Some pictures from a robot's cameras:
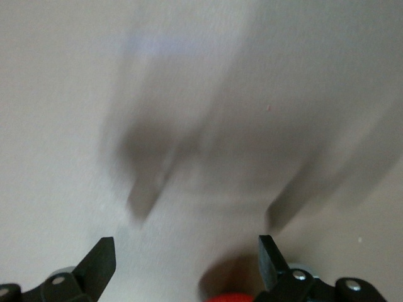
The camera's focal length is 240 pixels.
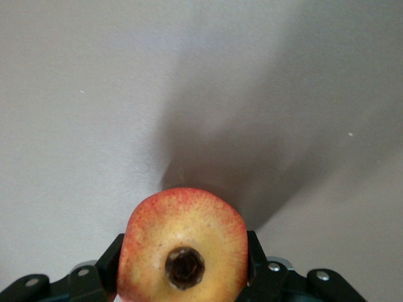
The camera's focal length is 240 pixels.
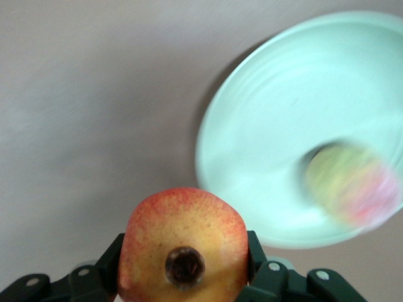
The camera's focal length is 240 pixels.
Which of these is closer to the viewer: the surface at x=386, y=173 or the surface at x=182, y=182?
surface at x=386, y=173

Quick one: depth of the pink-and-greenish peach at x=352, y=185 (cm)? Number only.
20.0

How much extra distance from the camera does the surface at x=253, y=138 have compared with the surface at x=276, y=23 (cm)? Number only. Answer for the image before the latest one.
2.3

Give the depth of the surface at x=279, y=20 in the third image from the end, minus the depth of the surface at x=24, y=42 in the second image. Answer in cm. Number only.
-4.1

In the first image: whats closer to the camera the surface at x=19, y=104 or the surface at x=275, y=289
surface at x=275, y=289

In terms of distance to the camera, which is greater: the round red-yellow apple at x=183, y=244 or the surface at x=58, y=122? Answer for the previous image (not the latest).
surface at x=58, y=122

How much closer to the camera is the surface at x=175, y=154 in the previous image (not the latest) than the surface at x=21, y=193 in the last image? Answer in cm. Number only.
9.7

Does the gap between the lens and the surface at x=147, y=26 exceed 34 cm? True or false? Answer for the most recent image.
False.

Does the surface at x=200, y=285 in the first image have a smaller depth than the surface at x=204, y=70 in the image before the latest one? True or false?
False.

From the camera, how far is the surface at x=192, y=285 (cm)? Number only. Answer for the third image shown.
11.1

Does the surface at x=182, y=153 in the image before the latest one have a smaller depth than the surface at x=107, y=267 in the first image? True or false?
False.

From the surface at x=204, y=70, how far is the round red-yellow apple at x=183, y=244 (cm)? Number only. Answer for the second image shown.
9.8

